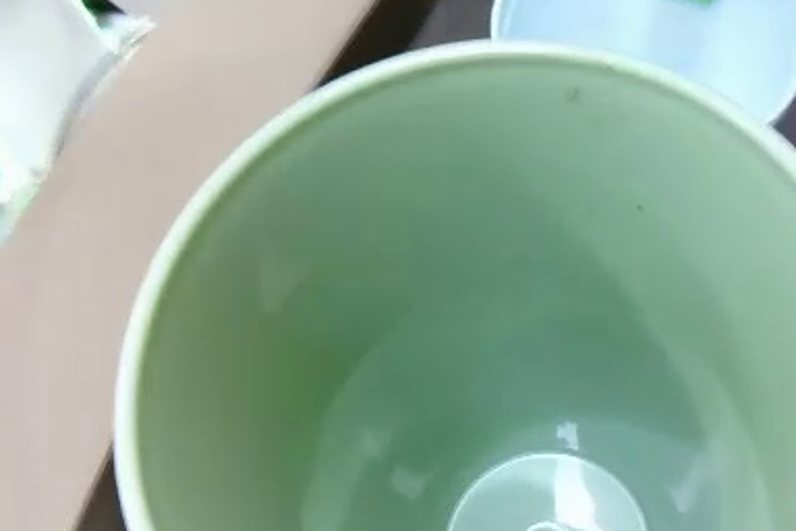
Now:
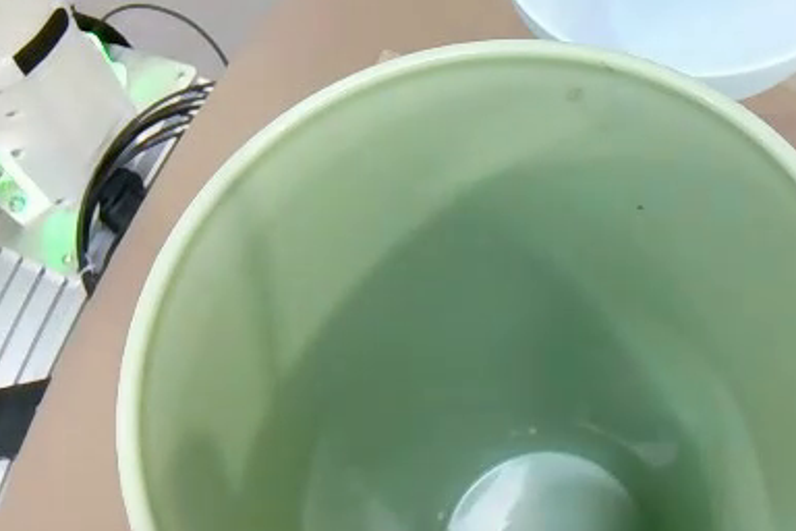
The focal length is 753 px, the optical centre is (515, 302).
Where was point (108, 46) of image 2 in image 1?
[99, 13]
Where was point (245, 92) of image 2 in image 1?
[201, 2]
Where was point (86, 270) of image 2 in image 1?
hidden
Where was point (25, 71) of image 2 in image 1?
out of view
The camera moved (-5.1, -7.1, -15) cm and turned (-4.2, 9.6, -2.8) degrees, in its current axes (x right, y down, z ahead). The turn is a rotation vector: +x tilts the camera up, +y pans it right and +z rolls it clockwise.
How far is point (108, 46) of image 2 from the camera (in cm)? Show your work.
In image 1: (99, 13)
Lens distortion: too large to triangulate
Depth ≈ 66.0 cm
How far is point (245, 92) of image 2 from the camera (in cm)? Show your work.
In image 1: (201, 2)
Lens distortion: too large to triangulate
Depth ≈ 50.8 cm
